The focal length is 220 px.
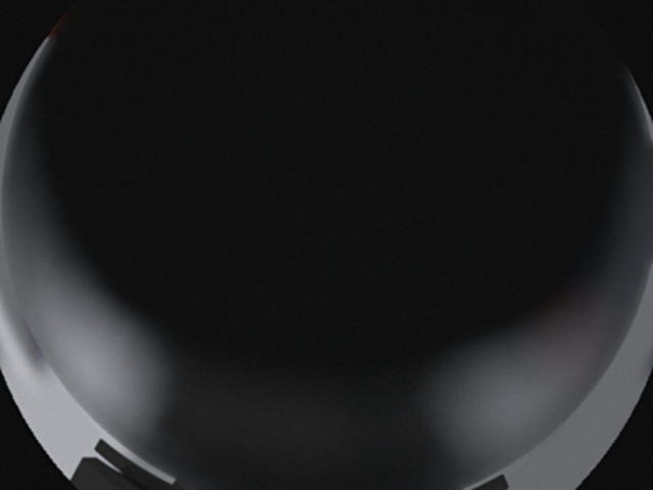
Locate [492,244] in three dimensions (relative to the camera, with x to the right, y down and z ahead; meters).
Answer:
(0.001, 0.000, 0.001)

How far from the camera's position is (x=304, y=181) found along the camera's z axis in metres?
0.001

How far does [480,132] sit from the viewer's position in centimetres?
0.1

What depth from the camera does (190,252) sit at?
0.001 m

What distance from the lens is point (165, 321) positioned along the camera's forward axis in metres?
0.002

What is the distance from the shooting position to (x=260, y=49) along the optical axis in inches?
0.04

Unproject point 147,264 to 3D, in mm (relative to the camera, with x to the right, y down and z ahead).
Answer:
(-2, 0, 1)

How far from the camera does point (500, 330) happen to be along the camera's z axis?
2 millimetres

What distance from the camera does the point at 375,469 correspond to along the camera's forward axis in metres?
0.003

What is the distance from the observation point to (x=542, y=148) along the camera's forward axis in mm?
1

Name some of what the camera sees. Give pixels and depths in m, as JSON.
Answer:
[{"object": "can", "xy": [329, 232], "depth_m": 0.001}]
